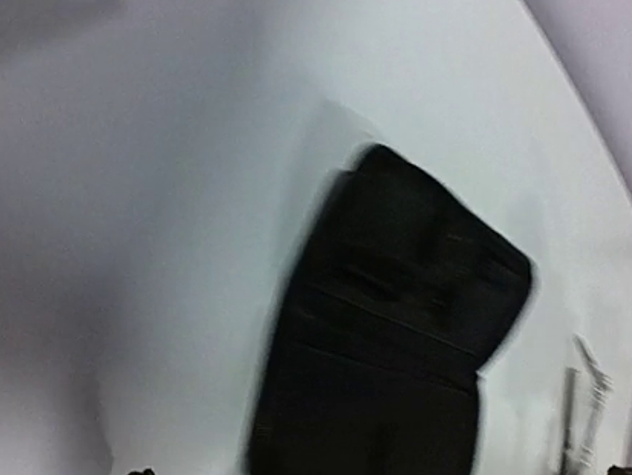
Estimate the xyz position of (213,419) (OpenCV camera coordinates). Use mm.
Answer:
(-56, 97, 267)

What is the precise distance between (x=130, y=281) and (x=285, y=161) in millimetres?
116

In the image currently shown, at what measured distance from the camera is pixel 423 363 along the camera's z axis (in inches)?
14.46

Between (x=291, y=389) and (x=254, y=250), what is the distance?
8.1 centimetres

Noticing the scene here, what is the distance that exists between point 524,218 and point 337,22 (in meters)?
0.28

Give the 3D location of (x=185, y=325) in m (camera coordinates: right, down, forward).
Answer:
(-0.066, 0.044, 0.260)

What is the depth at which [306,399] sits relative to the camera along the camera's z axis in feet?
0.98

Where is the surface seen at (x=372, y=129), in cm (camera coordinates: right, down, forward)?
(3.9, -7.4, 35.5)

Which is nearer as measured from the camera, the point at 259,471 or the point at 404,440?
the point at 259,471

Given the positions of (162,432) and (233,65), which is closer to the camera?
(162,432)

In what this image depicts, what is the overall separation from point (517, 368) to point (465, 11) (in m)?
0.35

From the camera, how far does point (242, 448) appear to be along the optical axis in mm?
277

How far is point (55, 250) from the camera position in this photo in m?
0.22

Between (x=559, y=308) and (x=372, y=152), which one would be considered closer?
(x=372, y=152)

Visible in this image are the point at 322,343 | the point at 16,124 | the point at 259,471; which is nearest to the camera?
the point at 16,124

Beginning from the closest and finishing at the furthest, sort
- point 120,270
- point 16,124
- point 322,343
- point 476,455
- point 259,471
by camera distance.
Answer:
point 16,124 → point 120,270 → point 259,471 → point 322,343 → point 476,455

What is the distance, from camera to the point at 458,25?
436 mm

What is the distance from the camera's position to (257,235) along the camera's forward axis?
29.1 cm

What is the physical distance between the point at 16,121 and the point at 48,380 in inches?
4.55

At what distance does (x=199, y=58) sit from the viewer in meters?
0.27

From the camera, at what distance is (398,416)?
34.8 centimetres

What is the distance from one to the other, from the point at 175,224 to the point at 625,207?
2.481ft

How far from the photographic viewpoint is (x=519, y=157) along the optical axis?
0.50 meters
